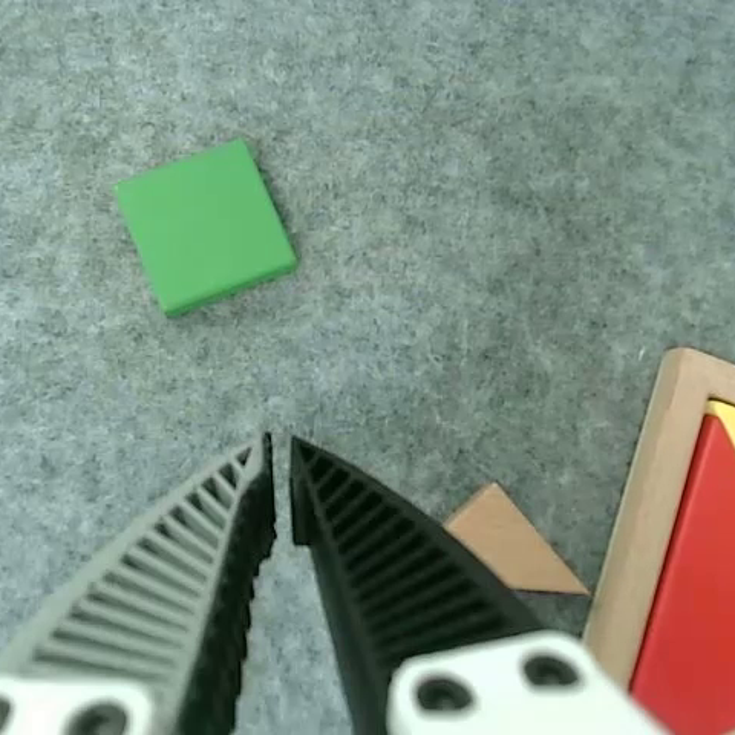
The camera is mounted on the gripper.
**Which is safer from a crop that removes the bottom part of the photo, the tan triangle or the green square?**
the green square

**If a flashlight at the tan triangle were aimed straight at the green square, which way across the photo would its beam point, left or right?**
left

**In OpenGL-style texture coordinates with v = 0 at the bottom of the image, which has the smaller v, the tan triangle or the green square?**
the tan triangle

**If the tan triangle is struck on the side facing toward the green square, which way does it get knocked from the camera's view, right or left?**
right

